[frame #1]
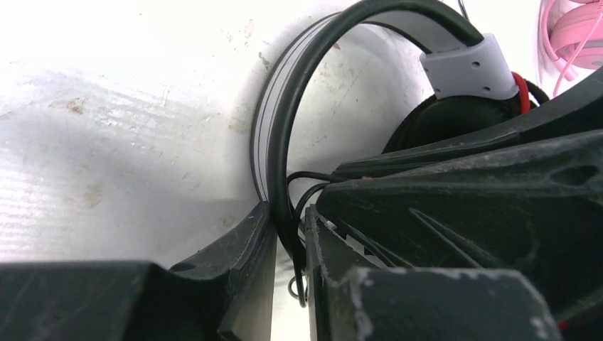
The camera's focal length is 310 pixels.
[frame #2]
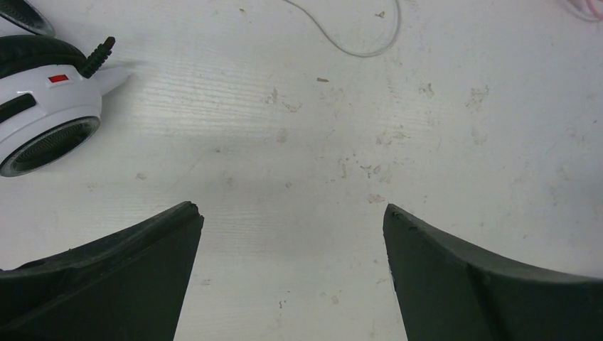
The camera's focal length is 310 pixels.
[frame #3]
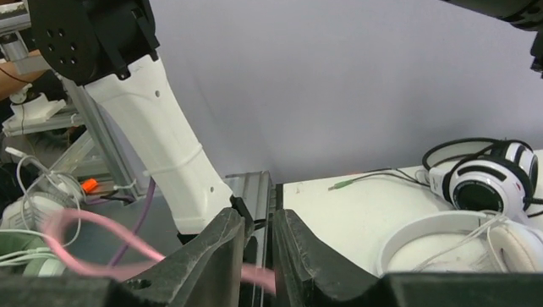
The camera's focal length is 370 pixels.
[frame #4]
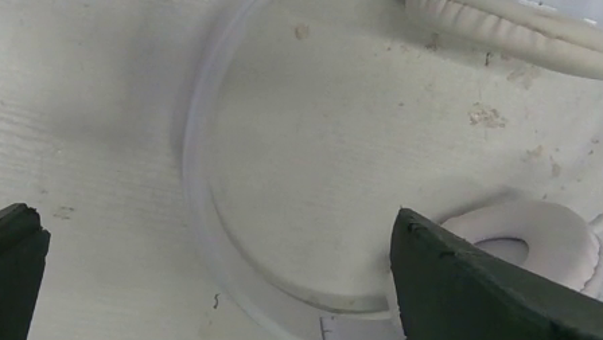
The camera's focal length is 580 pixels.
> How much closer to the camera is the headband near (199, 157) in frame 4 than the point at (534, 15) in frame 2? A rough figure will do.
11 cm
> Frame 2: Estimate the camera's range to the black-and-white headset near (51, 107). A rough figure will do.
approx. 18 cm
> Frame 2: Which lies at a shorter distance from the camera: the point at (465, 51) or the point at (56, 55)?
the point at (56, 55)
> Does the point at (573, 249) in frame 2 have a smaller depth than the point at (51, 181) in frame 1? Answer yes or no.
no
